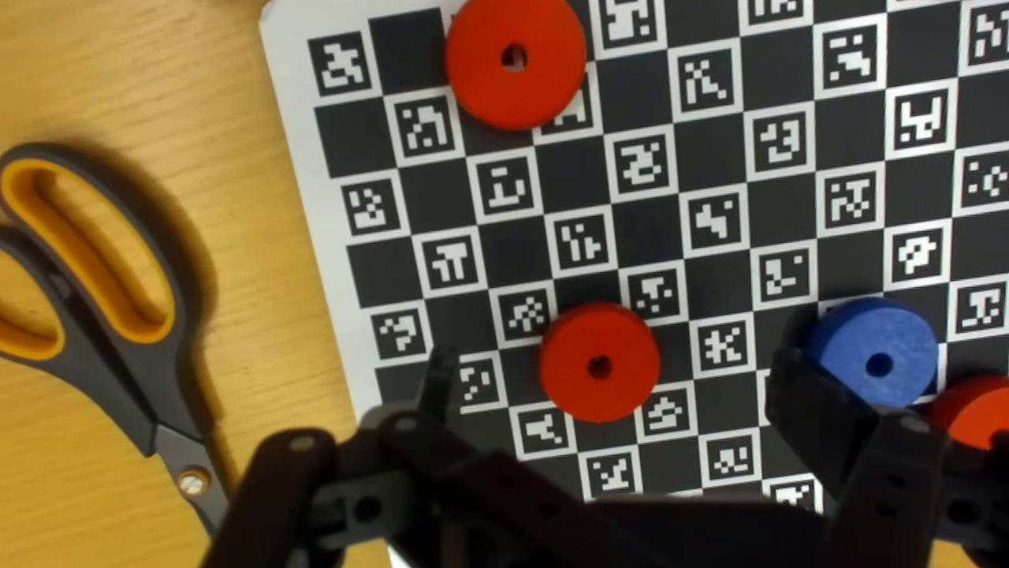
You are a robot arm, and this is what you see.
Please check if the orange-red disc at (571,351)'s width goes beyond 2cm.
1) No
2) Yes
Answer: 2
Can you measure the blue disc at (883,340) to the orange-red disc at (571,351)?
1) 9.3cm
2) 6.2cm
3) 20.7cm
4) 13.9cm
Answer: 1
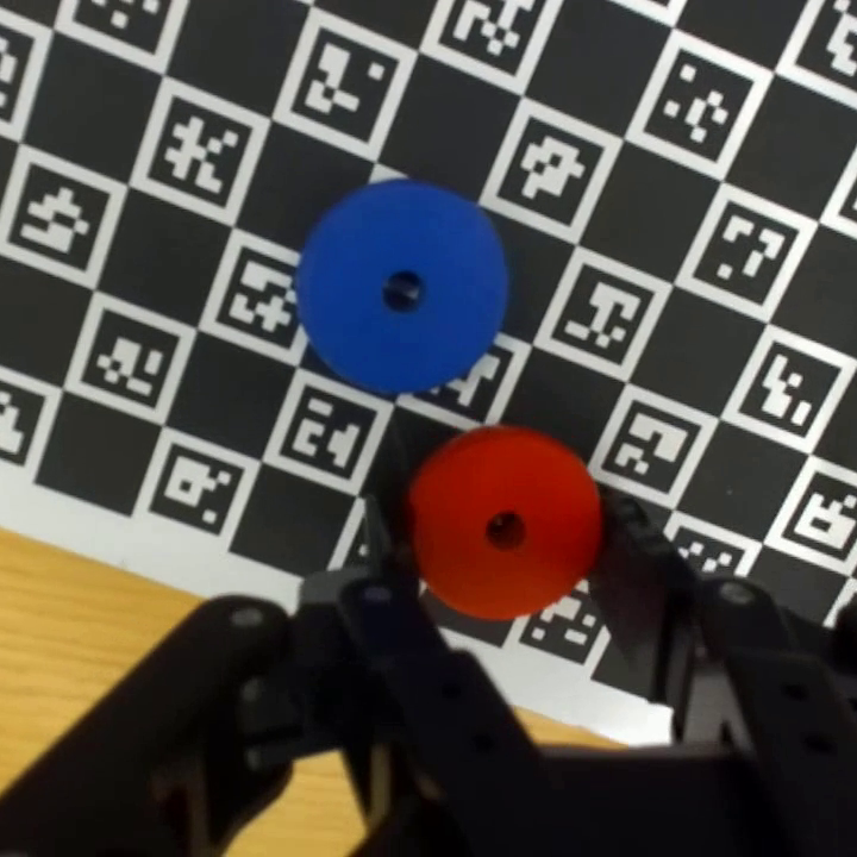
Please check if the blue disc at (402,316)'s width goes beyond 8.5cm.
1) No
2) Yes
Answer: 1
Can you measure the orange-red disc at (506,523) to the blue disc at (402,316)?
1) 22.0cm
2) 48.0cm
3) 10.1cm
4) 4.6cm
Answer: 4
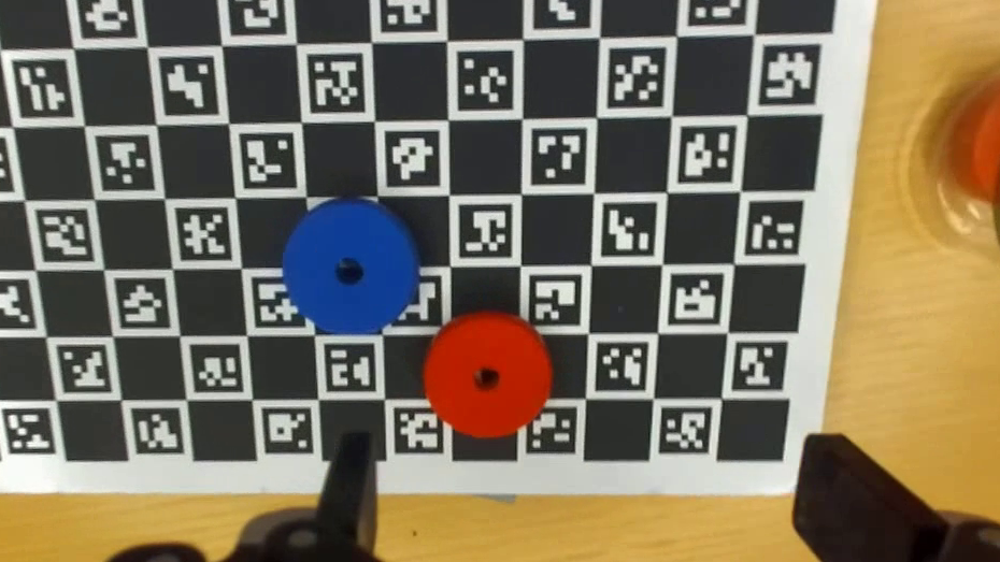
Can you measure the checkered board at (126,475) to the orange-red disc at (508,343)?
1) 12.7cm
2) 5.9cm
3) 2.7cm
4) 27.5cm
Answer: 1
